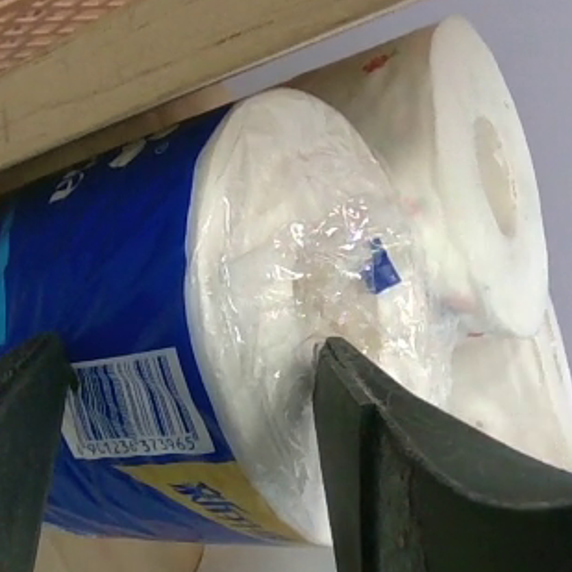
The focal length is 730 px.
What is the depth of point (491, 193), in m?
0.24
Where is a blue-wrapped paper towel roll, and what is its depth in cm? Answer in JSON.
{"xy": [191, 260], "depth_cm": 13.1}
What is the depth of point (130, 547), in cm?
23.8
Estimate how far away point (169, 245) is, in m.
0.13
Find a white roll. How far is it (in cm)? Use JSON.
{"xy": [426, 97], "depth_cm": 20.5}
